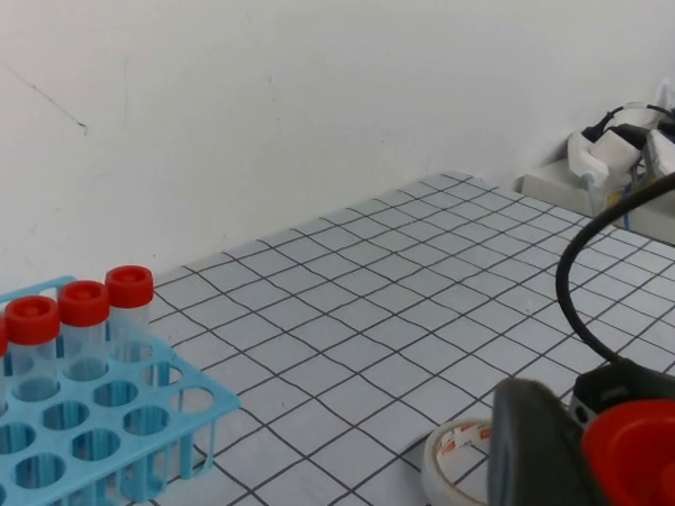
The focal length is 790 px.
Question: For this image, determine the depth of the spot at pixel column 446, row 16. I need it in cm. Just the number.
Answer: 87.2

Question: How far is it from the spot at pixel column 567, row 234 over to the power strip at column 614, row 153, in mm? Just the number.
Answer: 350

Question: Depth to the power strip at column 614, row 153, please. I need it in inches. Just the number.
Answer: 45.5

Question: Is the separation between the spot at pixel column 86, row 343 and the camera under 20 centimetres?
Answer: No

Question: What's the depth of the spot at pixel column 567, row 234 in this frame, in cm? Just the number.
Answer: 86.6

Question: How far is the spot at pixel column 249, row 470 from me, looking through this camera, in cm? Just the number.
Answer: 49.1

